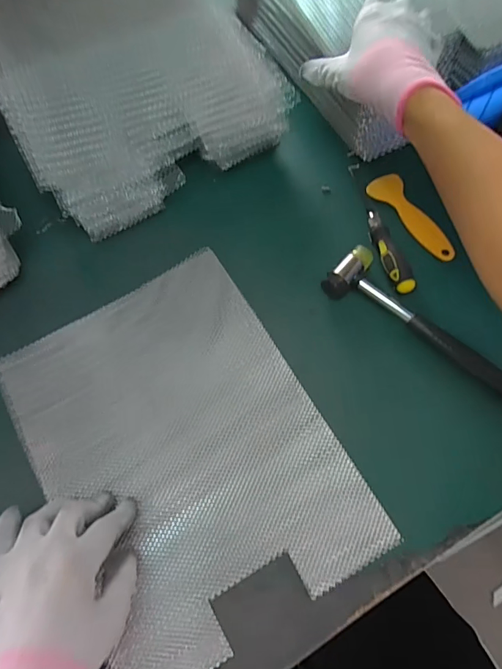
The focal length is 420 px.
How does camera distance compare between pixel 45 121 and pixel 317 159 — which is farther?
pixel 317 159

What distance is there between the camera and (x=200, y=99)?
1.469 feet

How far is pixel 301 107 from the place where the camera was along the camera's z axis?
51.9 cm

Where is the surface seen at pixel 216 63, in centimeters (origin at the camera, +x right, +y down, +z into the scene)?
(-3.8, -30.0, 45.8)

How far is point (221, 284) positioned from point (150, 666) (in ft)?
1.09

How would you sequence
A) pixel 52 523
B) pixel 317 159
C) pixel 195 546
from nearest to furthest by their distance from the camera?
pixel 52 523 < pixel 195 546 < pixel 317 159

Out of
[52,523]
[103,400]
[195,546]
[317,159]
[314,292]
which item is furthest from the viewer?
[317,159]

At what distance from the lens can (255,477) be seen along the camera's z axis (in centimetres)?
37.1

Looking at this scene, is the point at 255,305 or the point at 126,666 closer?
the point at 126,666

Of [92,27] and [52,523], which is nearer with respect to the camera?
[52,523]

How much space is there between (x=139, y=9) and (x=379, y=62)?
32.4cm

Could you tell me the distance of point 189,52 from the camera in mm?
461

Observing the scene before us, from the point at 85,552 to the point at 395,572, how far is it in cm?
24.3

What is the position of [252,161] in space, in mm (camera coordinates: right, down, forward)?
(2, -208, 498)

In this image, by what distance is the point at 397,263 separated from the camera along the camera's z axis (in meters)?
0.42

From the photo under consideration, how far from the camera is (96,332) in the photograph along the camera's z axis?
0.42 metres

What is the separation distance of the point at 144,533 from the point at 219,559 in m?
0.07

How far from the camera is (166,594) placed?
0.34m

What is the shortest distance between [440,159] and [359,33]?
5.97 inches

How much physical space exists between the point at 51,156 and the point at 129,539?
14.14 inches

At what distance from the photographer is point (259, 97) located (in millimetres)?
446

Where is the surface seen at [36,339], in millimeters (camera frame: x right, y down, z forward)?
(-221, 6, 428)

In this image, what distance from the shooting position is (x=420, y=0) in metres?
0.49
